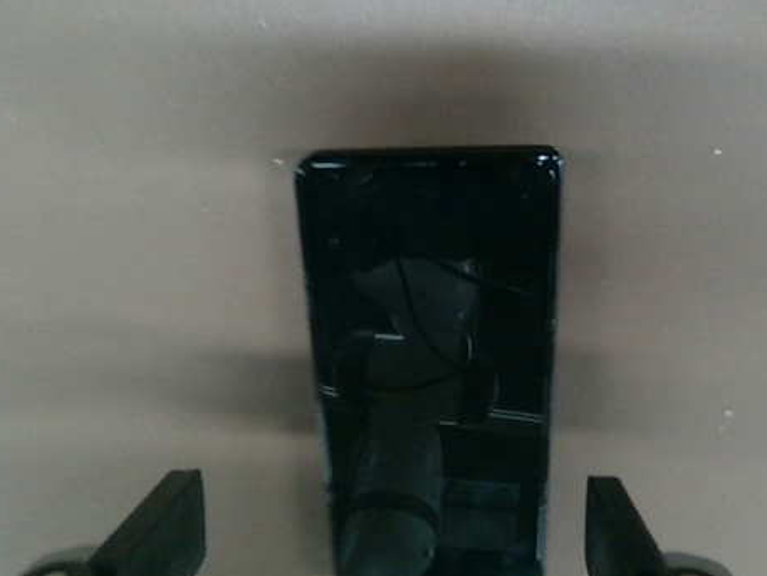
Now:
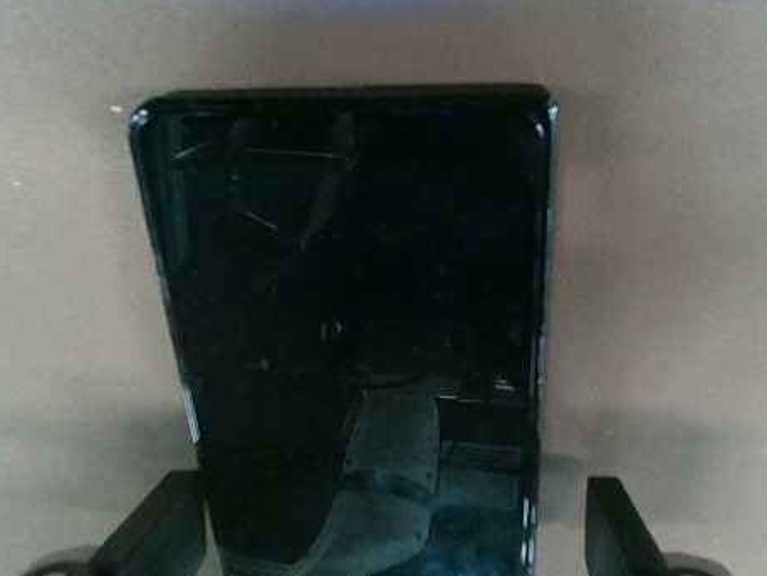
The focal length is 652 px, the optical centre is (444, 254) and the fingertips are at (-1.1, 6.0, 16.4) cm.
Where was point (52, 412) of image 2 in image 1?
[205, 357]
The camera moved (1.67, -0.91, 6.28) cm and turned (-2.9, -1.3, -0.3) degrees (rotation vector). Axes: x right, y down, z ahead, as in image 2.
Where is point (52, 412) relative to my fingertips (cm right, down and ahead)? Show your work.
In image 1: (205, 357)
Lens distortion: small
Without the rotation = (205, 357) rotated by (2.9, 1.3, 0.3) degrees = (223, 322)
Parallax in x = 223 - 52 = 171 px
Pixels from centre = 223 - 444 = -221 px
Depth = (focal length × move right - pixels from centre × move ahead) / parallax = (652 × 1.67 - (-221) × 6.28) / 171 = (1088.84 - (-1387.88)) / 171 = 2476.72 / 171 = 14.5 cm
Right of the camera = (x - centre x) × depth / focal length = (52 - 444) × 14.5 / 652 = -8.7 cm
Down from the camera = (y - centre y) × depth / focal length = (412 - 254) × 14.5 / 652 = 3.5 cm
From the fingertips = (right, down, depth) - fingertips = (-8.7, 3.5, 14.5) - (-1.1, 6.0, 16.4) = (-7.6, -2.5, -1.9) cm
If I closed now, would that point be between the fingertips? no
